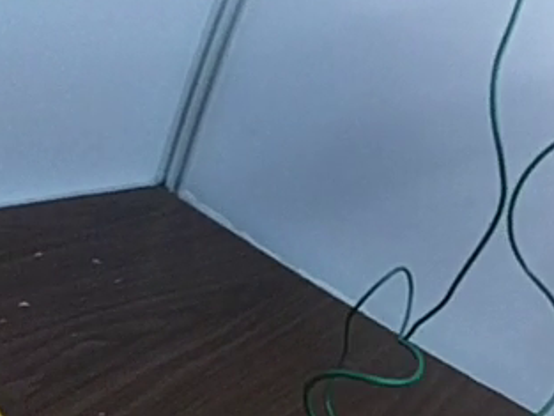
**Question:** How far off is pixel x=305, y=266 from whoever took this picture?
**Answer:** Pixel x=305, y=266 sits about 31 in away.

**Question:** How far off is pixel x=59, y=413 from whoever took this picture?
**Answer:** Pixel x=59, y=413 sits about 15 in away.

**Question:** How far off is pixel x=354, y=273 from whoever took this picture?
**Answer:** Pixel x=354, y=273 sits about 29 in away.

**Question:** How far off is pixel x=222, y=29 from whoever took this picture?
**Answer:** Pixel x=222, y=29 sits about 31 in away.

**Question:** How far off is pixel x=43, y=399 from whoever took this picture?
**Answer:** Pixel x=43, y=399 sits about 15 in away.

**Question:** How far off is pixel x=507, y=328 from whoever took this picture?
**Answer:** Pixel x=507, y=328 sits about 25 in away.

**Question:** Tell me if pixel x=266, y=117 is nearer to the camera than 20 in.
**Answer:** nope

